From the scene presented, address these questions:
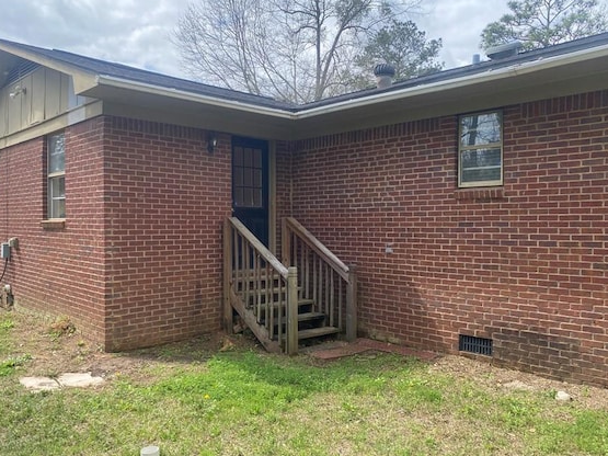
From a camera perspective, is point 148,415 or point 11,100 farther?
point 11,100

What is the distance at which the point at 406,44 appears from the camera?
21613mm

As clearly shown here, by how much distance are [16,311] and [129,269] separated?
3.64 metres

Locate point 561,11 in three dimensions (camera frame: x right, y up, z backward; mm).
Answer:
(10192, 8573, -19988)

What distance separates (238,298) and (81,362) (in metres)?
2.11

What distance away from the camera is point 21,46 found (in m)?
7.30

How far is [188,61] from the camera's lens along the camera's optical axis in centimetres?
2364

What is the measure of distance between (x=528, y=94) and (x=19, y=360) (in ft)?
20.9

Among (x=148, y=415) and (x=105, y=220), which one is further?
(x=105, y=220)

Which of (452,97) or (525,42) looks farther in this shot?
(525,42)

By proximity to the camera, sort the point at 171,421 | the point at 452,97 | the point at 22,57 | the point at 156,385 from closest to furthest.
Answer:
1. the point at 171,421
2. the point at 156,385
3. the point at 452,97
4. the point at 22,57

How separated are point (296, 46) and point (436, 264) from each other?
62.2 ft

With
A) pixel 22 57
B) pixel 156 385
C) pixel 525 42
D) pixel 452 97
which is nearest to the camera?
pixel 156 385

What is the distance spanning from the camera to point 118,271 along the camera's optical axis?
6094mm

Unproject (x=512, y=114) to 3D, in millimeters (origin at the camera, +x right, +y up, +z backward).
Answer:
(2315, 1262, -5600)

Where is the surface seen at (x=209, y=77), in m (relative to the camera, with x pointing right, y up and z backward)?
(-4.51, 7.21, -23.63)

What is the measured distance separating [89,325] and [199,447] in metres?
3.52

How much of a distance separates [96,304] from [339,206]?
3.61 meters

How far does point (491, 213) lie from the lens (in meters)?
5.79

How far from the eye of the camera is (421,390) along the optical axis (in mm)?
4746

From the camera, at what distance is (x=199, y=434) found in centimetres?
372

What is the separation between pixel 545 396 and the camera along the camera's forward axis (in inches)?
187

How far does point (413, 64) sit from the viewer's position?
2165 cm
